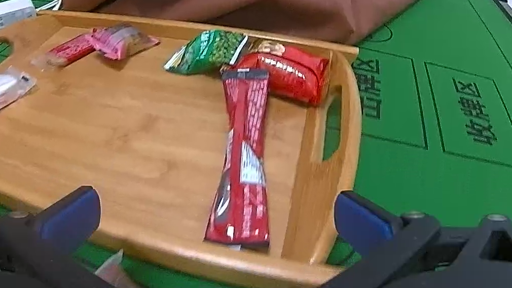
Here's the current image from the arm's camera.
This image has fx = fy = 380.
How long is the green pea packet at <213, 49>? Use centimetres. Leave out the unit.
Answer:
7.6
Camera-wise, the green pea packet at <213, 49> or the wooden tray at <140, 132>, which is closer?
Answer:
wooden tray
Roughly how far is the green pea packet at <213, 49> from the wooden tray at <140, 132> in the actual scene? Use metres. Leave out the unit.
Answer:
0.097
